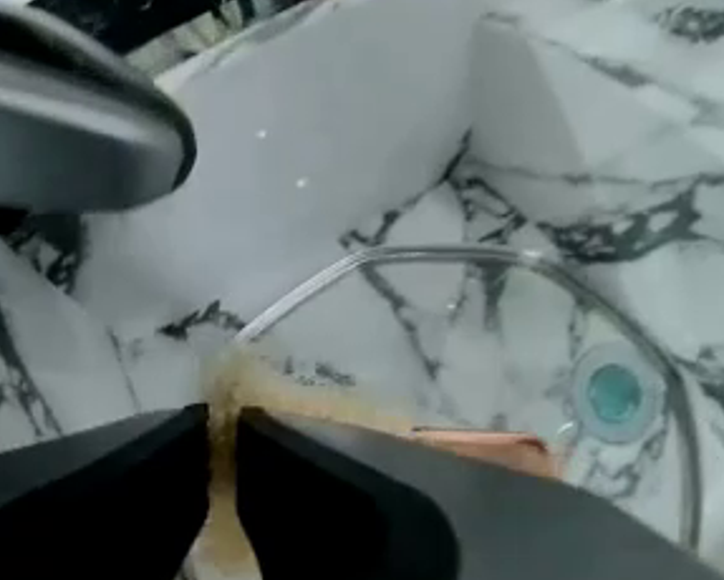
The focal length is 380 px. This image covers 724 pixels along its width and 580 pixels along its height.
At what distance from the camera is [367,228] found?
0.306 meters

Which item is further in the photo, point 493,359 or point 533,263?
point 533,263

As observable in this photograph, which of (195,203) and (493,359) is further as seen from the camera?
(493,359)

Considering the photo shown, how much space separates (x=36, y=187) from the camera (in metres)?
0.058

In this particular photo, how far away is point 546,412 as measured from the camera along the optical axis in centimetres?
23.1

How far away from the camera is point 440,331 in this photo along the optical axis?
261 mm

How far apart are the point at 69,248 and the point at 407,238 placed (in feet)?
0.778

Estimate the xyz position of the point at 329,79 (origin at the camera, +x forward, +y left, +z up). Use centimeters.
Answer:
(19.1, 1.2, 11.4)

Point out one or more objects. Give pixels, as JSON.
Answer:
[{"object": "lid", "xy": [614, 394]}]

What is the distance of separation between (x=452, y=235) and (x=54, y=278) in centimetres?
28.1

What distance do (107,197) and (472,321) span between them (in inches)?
9.28

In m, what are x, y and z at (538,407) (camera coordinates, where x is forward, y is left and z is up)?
(0.234, -0.106, -0.069)

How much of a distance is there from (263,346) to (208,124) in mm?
155

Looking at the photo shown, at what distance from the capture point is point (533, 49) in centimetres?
19.7

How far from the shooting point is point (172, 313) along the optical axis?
0.267 metres

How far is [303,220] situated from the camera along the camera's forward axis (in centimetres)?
27.0

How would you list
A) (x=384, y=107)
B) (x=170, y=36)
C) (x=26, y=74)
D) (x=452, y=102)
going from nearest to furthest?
1. (x=26, y=74)
2. (x=384, y=107)
3. (x=452, y=102)
4. (x=170, y=36)

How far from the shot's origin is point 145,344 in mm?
264
